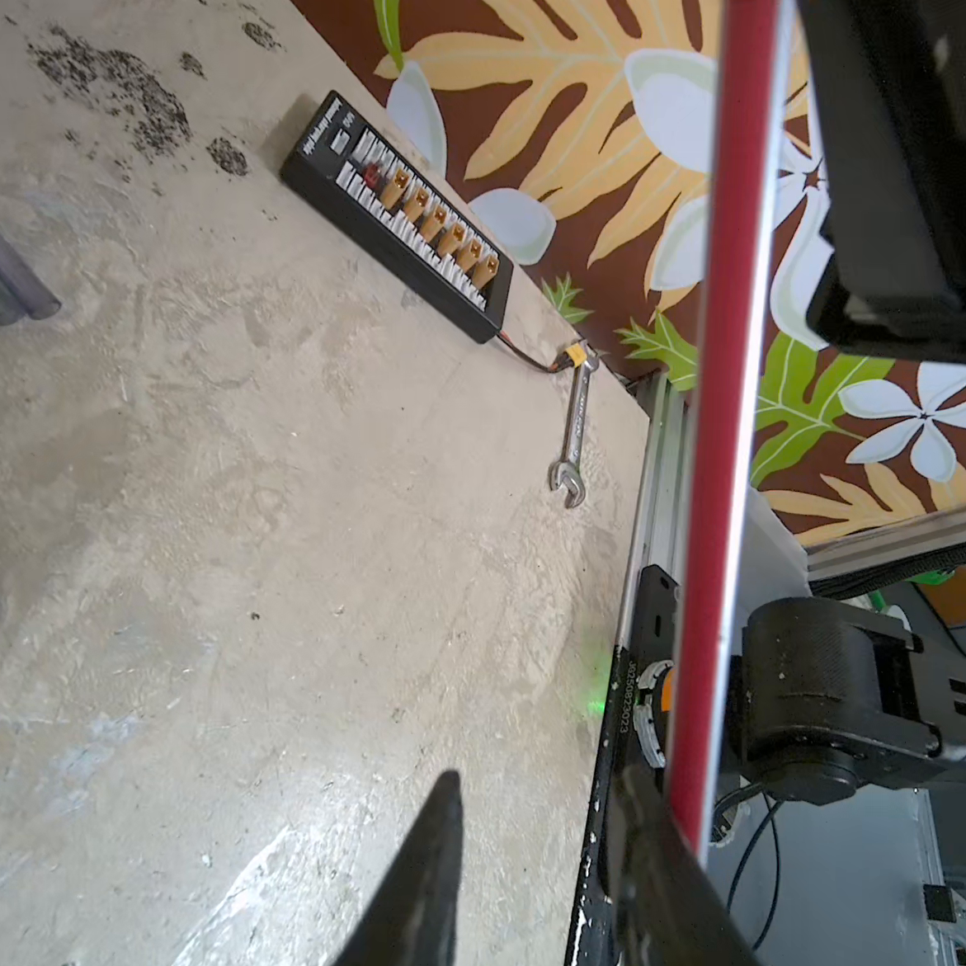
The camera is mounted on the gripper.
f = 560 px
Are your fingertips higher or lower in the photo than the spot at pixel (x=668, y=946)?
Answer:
higher
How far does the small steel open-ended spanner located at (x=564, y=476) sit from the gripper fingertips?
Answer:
approximately 29.5 centimeters
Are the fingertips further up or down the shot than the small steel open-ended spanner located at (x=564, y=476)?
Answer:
down
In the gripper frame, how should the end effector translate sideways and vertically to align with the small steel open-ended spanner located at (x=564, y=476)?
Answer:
right 1.6 centimeters / down 7.8 centimeters
